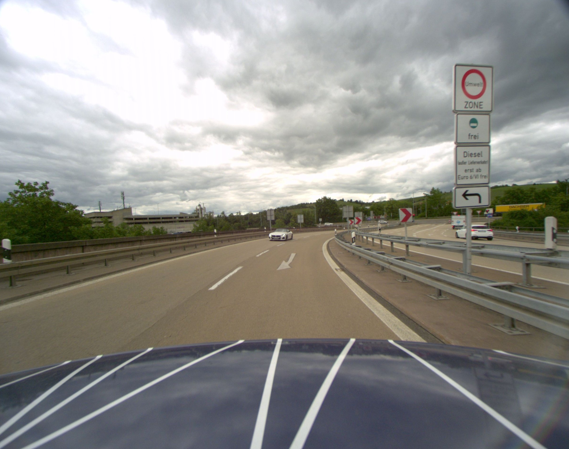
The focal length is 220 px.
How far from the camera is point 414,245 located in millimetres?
7321

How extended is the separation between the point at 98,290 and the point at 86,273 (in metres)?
2.56

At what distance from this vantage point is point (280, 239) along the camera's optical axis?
861 inches

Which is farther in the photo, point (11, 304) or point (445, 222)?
point (445, 222)

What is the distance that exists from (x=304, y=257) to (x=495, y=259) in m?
7.82

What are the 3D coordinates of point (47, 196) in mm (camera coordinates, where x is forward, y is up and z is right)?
(17313, 2263, -19439)

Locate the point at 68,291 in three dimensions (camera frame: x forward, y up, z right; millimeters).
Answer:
(5554, -1791, -5739)

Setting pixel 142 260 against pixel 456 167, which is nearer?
pixel 456 167

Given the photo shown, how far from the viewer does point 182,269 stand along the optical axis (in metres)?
8.41

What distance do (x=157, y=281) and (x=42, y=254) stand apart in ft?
12.1

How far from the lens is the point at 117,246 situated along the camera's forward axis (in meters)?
9.49

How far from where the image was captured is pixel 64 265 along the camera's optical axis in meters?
6.13

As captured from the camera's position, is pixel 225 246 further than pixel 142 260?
Yes

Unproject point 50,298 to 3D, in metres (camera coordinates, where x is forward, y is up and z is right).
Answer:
(5.02, -1.78, -5.65)

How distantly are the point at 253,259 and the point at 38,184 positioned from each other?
20256mm

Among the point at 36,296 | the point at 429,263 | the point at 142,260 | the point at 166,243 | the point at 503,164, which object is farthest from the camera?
the point at 166,243

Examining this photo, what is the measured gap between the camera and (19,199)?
15.7 metres

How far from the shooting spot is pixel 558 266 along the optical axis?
12.2 ft

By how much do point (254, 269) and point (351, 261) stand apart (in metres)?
4.27

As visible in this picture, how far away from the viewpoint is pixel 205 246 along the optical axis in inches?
619

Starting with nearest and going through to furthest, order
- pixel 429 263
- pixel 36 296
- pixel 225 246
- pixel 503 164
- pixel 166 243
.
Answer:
1. pixel 503 164
2. pixel 36 296
3. pixel 429 263
4. pixel 166 243
5. pixel 225 246

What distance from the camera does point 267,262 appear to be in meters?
10.2

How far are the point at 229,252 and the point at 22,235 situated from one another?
14.4m
